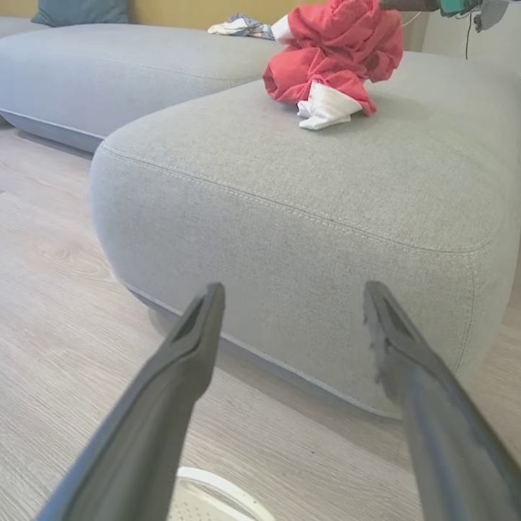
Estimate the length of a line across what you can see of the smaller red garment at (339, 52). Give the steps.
True size ≈ 14.7 cm
Edge pixels: (290, 45), (399, 61)
Size in the image = √((399 − 290)² + (61 − 45)²) = 110 px
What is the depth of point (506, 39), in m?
1.376
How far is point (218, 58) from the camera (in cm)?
87.7
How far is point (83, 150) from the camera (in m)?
1.184
